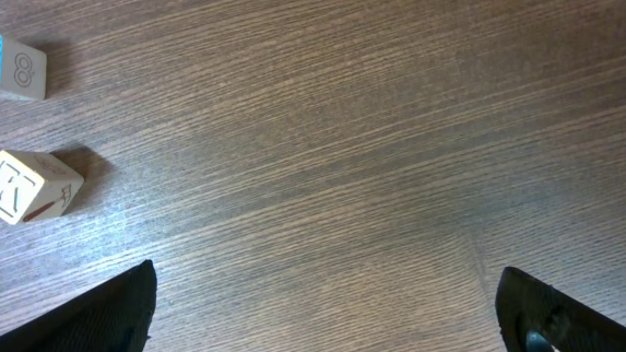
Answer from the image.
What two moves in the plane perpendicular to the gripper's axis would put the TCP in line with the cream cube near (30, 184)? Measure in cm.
left: 15.7 centimetres, down: 2.0 centimetres
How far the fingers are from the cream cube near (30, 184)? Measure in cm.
18.1 centimetres
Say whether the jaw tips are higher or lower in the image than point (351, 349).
higher
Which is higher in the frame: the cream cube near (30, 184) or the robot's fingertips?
the cream cube near (30, 184)
